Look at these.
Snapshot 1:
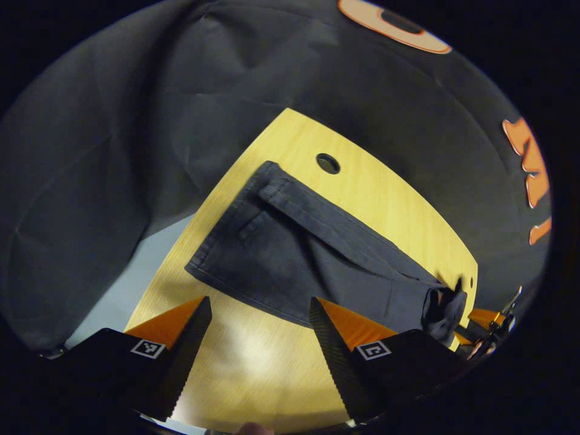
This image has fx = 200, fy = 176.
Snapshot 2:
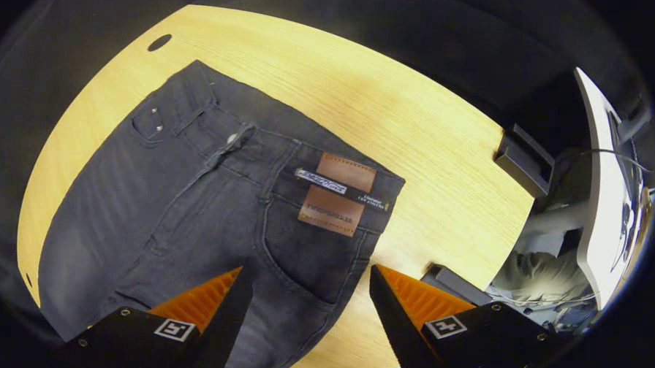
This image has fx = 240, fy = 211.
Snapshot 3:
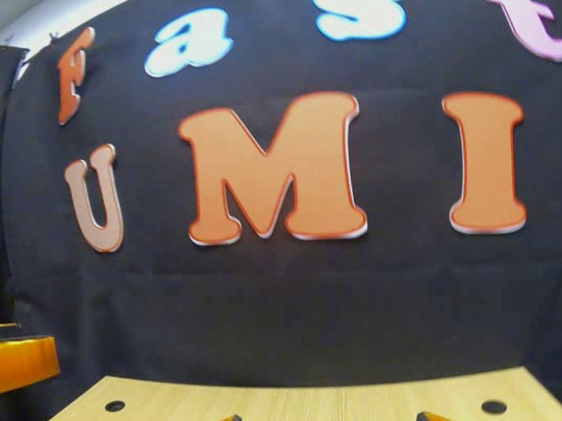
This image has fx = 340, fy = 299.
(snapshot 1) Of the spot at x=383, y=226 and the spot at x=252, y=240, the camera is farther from the spot at x=383, y=226.
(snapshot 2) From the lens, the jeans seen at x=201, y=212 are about 18 cm away.
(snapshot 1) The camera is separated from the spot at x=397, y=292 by 29 cm.
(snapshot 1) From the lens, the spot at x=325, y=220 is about 29 cm away.
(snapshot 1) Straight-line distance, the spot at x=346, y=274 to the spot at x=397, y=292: 13 cm.
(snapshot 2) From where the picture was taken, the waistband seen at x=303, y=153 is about 20 cm away.
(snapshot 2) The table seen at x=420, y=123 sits 22 cm from the camera.
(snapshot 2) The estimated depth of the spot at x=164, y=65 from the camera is 25 cm.
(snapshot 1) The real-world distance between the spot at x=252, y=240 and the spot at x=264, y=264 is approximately 4 cm.
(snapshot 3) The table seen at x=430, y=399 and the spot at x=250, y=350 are 40 cm apart.
